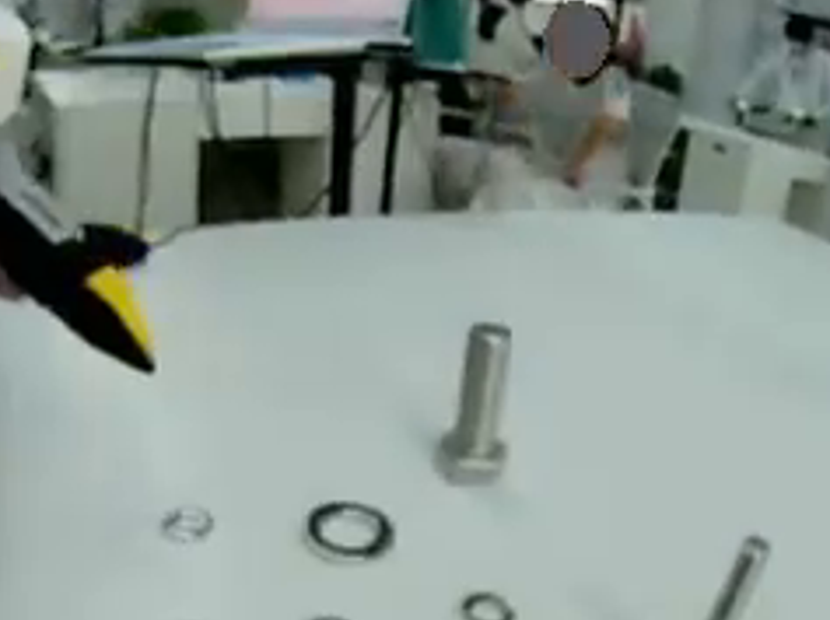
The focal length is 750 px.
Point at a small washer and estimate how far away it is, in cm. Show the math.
Pixel: (344, 530)
Endpoints: (306, 532), (393, 532)
Size in the image = 393 − 306 = 87 px
Actual size ≈ 3.3 cm
Distance from the camera = focal length × actual size / size in the image = 750 × 3.3 / 87 = 28.4 cm
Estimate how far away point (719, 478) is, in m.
0.327
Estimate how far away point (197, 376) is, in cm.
39.0
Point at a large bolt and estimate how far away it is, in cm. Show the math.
Pixel: (471, 457)
Endpoints: (465, 485), (496, 327)
Size in the image = √((496 − 465)² + (485 − 327)²) = 161 px
Actual size ≈ 6.9 cm
Distance from the camera = focal length × actual size / size in the image = 750 × 6.9 / 161 = 32.1 cm
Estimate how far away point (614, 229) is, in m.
0.774
